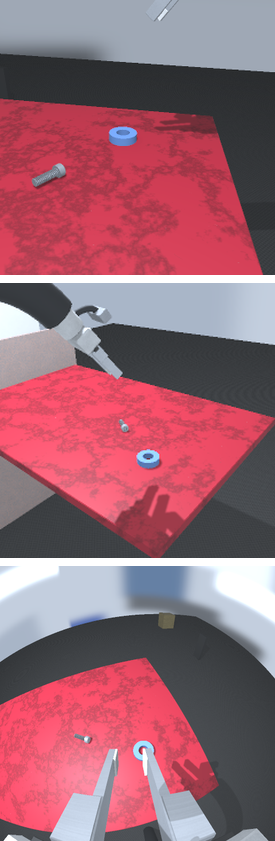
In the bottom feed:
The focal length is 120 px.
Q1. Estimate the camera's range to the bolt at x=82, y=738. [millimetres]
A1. Looks like 394 mm.

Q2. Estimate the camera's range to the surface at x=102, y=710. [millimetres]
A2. Looks like 485 mm.

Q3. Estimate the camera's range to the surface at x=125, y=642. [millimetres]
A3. Looks like 2346 mm.

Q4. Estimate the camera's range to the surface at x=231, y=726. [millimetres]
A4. Looks like 1253 mm.

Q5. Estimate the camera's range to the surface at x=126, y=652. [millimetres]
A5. Looks like 2082 mm.

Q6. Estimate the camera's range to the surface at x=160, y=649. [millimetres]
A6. Looks like 2164 mm.

